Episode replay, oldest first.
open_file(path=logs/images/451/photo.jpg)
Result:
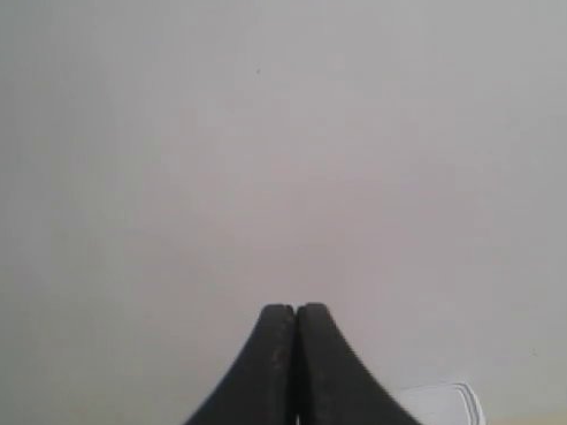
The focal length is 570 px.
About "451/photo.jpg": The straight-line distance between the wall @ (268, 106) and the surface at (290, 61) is 2.3 inches.
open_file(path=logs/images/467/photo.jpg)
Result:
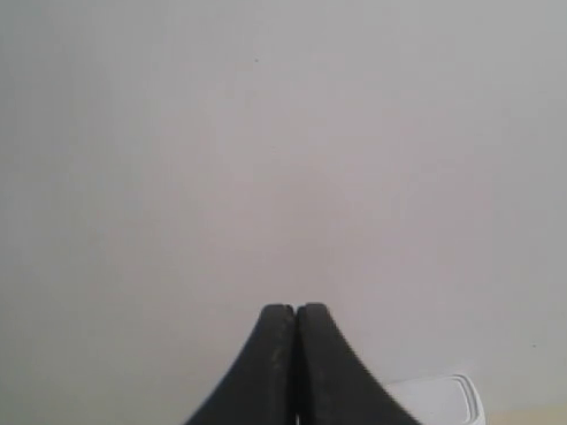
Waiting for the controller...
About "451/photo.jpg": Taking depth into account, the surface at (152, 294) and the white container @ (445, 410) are 15.9 inches apart.
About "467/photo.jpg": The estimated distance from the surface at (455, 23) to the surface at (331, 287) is 13.8 inches.
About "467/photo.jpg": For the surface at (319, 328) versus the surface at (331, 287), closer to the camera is the surface at (319, 328).
